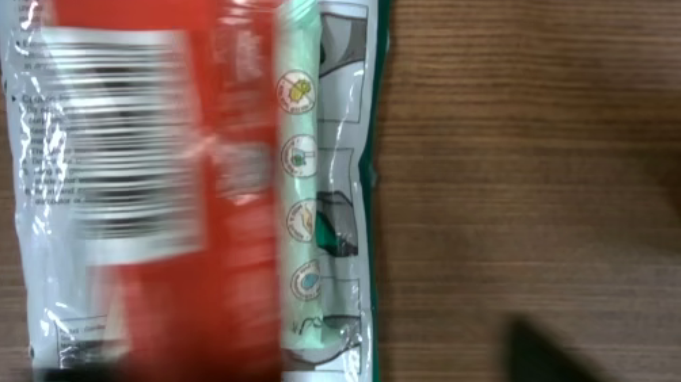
<question>Pixel [418, 123] is how far from the camera (centimeters)?</question>
<answer>16.3</answer>
<question>Pixel [395, 352] is how far from the camera (centimeters)?</question>
<answer>17.8</answer>
<question>Pixel [312, 286] is how far from the camera (centimeters)?</question>
<answer>13.4</answer>
<question>Pixel [668, 225] is how far from the camera (centimeters)?</question>
<answer>16.4</answer>
<question>Pixel [290, 369] is how far from the camera (centimeters)?</question>
<answer>16.7</answer>
<question>Pixel [654, 294] is how far from the camera (centimeters)?</question>
<answer>16.9</answer>
